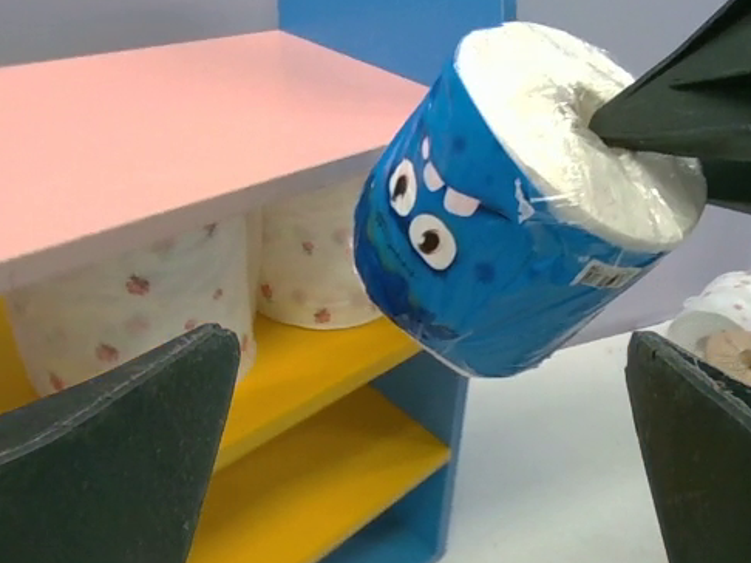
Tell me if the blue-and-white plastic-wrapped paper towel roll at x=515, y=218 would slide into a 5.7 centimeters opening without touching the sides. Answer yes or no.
No

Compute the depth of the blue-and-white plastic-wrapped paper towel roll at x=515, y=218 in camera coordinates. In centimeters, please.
Its depth is about 21.7 centimeters.

